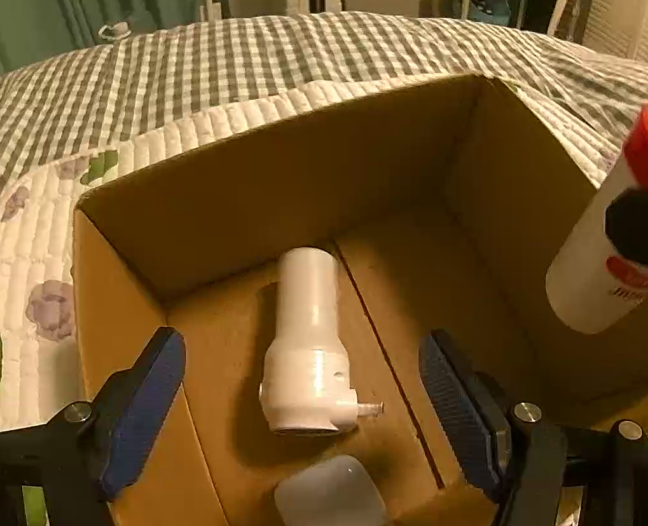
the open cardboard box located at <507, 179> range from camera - 20.1 centimetres
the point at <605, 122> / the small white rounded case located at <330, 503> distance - 38.2 centimetres
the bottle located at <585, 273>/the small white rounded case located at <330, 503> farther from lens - The small white rounded case
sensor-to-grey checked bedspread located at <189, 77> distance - 35.4 centimetres
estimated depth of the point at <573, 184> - 15.6 centimetres
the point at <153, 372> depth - 8.8 centimetres
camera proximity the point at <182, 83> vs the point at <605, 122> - The point at <605, 122>
